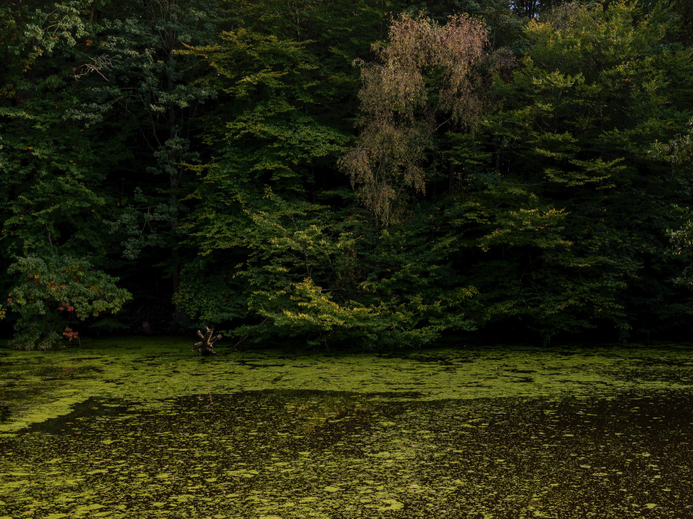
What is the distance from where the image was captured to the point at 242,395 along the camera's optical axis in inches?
733

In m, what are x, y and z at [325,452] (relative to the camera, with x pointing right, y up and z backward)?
(-0.33, -3.02, -13.63)

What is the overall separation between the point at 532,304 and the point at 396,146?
6.46m

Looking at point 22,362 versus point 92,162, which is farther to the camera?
point 92,162

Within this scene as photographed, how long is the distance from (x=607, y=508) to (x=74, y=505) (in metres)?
6.64

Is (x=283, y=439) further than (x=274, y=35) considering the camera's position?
No

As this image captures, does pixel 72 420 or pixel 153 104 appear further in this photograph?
pixel 153 104

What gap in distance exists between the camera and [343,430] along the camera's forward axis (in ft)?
49.8

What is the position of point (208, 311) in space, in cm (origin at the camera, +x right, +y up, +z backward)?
(-447, -164, -2750)

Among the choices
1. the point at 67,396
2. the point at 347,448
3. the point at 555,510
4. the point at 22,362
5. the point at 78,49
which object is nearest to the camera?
the point at 555,510

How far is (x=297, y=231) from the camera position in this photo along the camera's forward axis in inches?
1003

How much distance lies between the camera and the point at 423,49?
2474cm

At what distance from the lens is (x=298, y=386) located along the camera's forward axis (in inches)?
781

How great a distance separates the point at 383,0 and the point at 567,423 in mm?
17246

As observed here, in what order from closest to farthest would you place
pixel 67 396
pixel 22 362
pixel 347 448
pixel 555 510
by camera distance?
pixel 555 510, pixel 347 448, pixel 67 396, pixel 22 362

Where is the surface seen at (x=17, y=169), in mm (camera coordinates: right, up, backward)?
(-10800, 3008, -27623)

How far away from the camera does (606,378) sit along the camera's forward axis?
1997 cm

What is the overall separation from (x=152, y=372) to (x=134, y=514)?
11217 mm

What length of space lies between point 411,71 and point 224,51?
23.1ft

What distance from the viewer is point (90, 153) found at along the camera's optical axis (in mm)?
28647

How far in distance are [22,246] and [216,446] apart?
16.3m

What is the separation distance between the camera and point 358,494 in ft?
37.3

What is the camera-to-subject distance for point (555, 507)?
10.8m
